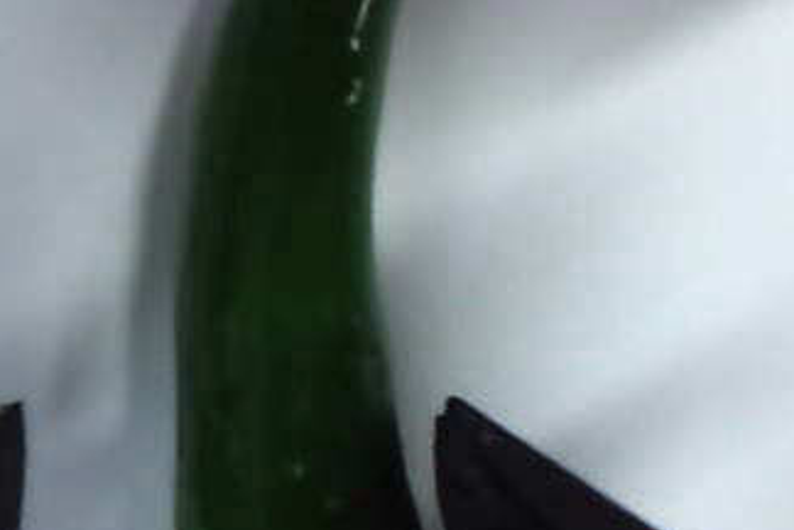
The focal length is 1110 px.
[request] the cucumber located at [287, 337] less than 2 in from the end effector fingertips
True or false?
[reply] True
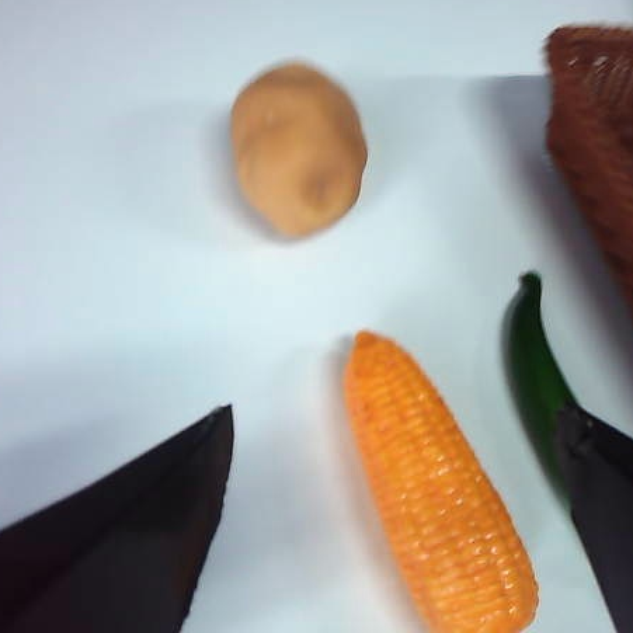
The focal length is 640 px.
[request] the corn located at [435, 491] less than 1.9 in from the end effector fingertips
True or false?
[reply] False
